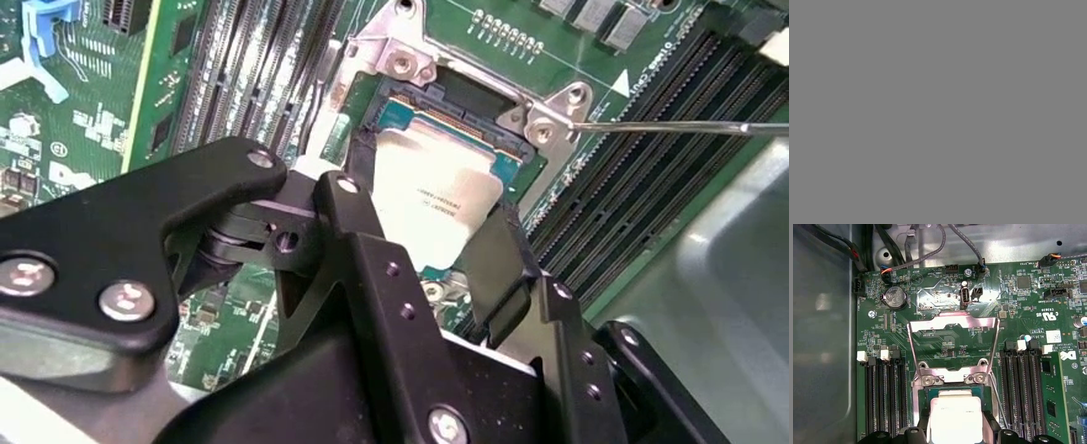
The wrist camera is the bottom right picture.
Question: From where this photo was taken, how far away is the coin battery seen at (894,297)? Report lengths in m. No need to be exact. Answer in a sentence.
Answer: The coin battery seen at (894,297) is at a depth of 0.17 metres.

Question: How far should the jaws open to grab the coin battery seen at (894,297)? Report lengths in m. No need to be exact. Answer in a sentence.
Answer: A grasp on the coin battery seen at (894,297) requires a jaw opening of about 0.02 metres.

Question: For this image, determine the depth of the cpu cover seen at (951,322). Report lengths in m. No need to be exact. Answer in a sentence.
Answer: The estimated depth of the cpu cover seen at (951,322) from the camera is 0.12 metres.

